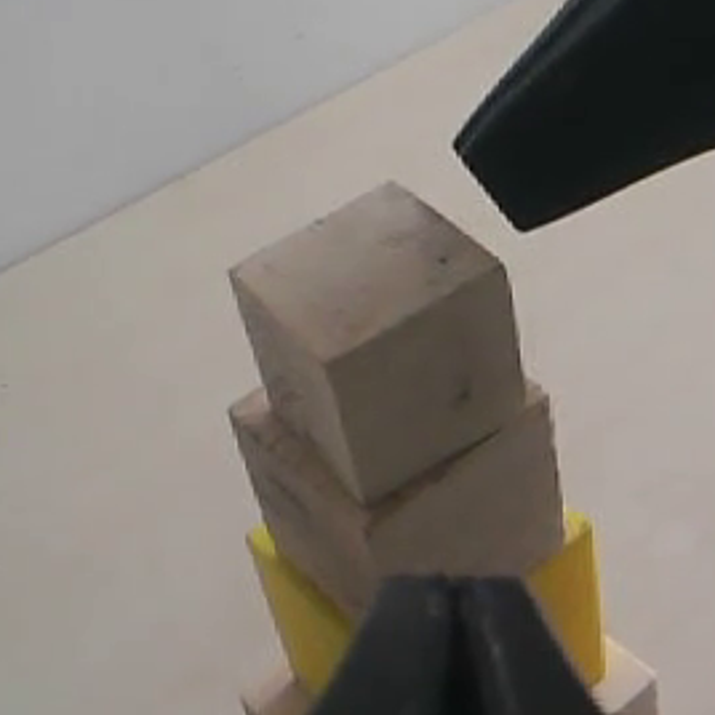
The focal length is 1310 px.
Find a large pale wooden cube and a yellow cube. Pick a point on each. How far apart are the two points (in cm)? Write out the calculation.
Large pale wooden cube: at (377, 316), depth ≈ 24.3 cm
Yellow cube: at (316, 630), depth ≈ 31.0 cm
Offset in the image plane ≈ 7.6 cm
Depth offset = 31.0 − 24.3 = 6.7 cm
Straight-line distance = √(offset in the image plane² + depth offset²) = √(7.6² + 6.7²) = 10.1 cm
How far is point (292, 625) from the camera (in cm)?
32.6
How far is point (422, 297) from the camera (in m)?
0.244
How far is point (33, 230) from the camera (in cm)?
68.4
